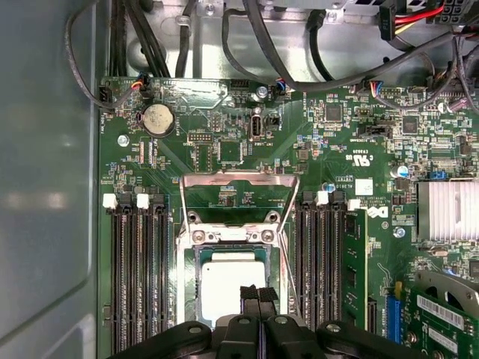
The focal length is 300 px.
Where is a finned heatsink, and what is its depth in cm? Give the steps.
Location: (447, 203)
Opposite edges: (448, 182), (448, 242)
Apparent size = 242 − 182 = 60 px
True size ≈ 4.3 cm
Distance = focal length × true size / apparent size = 300 × 4.3 / 60 = 21.5 cm
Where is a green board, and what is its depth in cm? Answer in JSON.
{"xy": [310, 140], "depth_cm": 21.0}
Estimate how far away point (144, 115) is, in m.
0.195
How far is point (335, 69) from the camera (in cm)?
22.6
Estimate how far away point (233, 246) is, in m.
0.199
